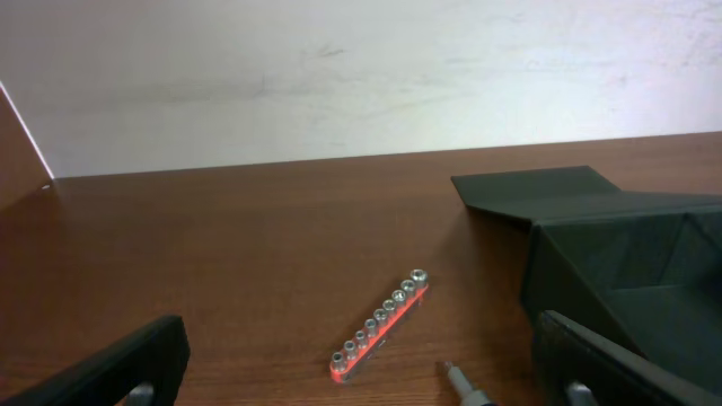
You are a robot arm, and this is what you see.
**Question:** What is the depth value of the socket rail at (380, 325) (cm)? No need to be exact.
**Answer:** 29

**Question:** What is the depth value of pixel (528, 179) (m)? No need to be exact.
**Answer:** 0.51

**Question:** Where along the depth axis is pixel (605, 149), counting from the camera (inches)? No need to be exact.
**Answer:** 23

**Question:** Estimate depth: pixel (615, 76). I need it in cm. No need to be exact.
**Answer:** 56

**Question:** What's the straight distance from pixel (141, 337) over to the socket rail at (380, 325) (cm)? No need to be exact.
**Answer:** 24

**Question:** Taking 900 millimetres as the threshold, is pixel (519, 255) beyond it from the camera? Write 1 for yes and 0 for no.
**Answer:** 0

